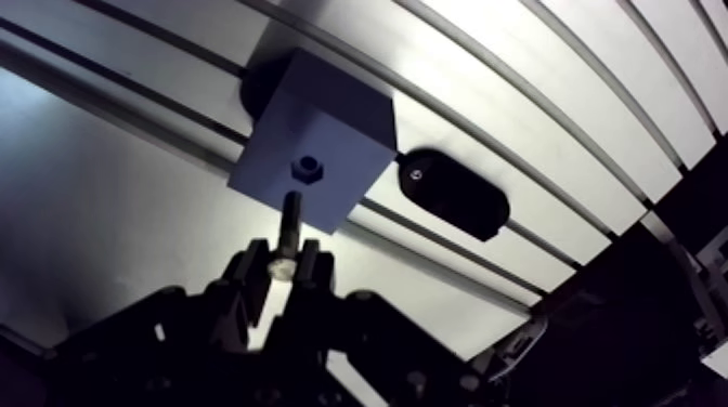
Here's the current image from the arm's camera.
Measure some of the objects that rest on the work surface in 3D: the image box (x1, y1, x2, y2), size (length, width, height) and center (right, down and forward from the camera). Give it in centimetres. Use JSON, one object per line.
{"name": "black oval plastic part", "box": [398, 149, 510, 241], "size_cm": [9.7, 3.9, 3.3], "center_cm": [7.1, -0.6, 30.6]}

